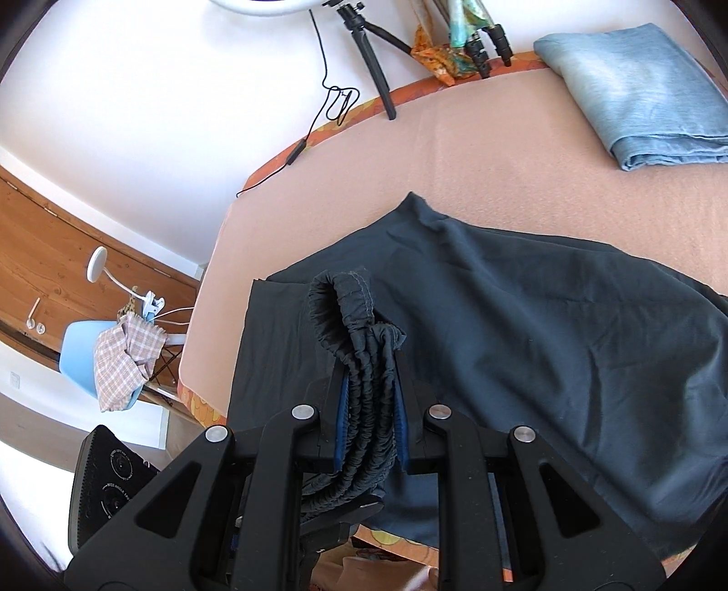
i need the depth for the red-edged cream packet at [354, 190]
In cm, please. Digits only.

Red-edged cream packet not found

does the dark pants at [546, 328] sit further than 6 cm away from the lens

Yes

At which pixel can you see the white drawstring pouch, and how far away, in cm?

No white drawstring pouch in this image

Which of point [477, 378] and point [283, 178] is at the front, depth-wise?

point [477, 378]

